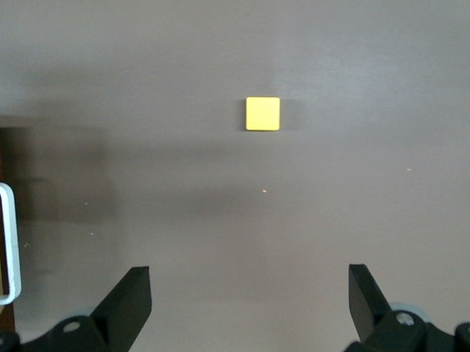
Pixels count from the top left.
Is the yellow block on the gripper's line, within 4.3 centimetres? Write 1 for yes and 0 for no. 0
Lateral shift needed to align the end effector with the white handle? Reply in plain English. That's 33 centimetres to the left.
How far in the gripper's pointing direction does the yellow block lie beyond the fingertips? Reply in plain English. Looks like 36 centimetres.
What forward distance along the approach axis separates the fingertips from the white handle? Reply in plain English. Around 27 centimetres forward.
